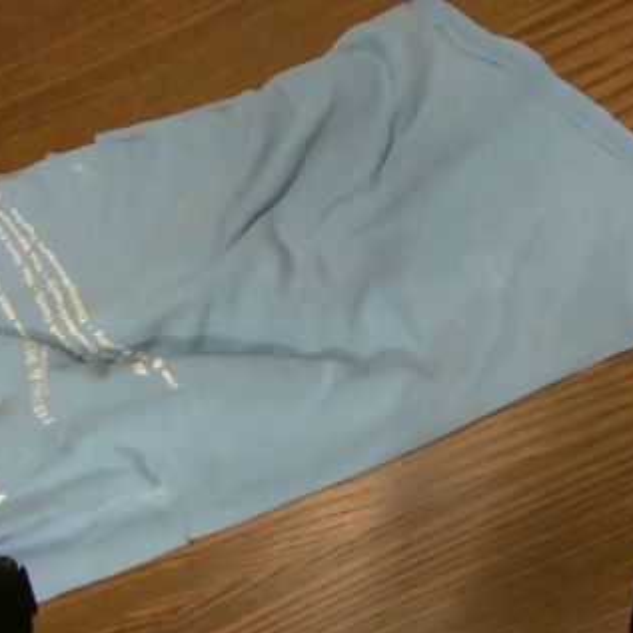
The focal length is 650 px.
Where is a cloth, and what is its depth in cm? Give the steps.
Pixel: (54, 360)
Edge pixels: (121, 130), (251, 516)
Size in pixels = √((251 − 121)² + (516 − 130)²) = 407 px
Actual size ≈ 21.8 cm
Depth = focal length × actual size ÷ size in pixels = 650 × 21.8 ÷ 407 = 34.8 cm
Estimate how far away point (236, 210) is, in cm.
33.4
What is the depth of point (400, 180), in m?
0.32
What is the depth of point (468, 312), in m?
0.30
